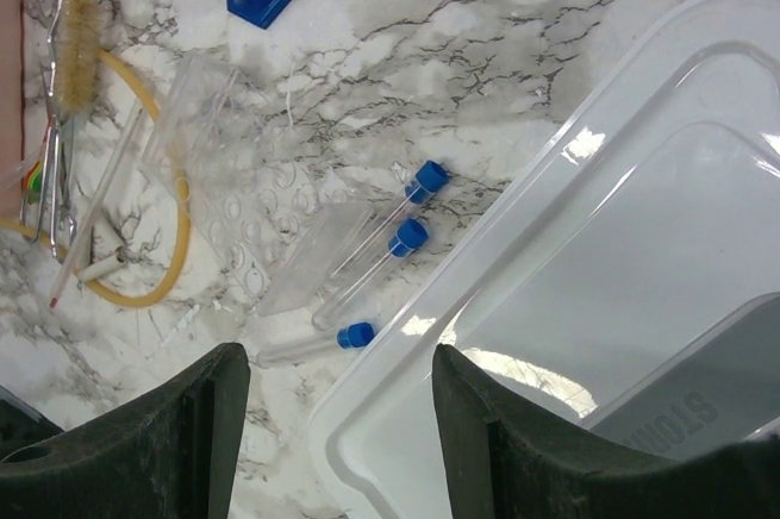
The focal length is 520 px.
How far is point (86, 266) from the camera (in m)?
0.428
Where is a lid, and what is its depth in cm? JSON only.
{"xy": [642, 291], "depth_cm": 19.2}
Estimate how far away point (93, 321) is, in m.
0.438
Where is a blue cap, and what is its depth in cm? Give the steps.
Position in the image: (355, 336)
Endpoints: (337, 342), (373, 330)
Size in pixels = √((373 − 337)² + (342 − 330)²) = 38 px
Real size ≈ 2.1 cm
Distance from the camera = focal length × real size / size in pixels = 520 × 2.1 / 38 = 28.7 cm
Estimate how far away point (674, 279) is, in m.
0.185
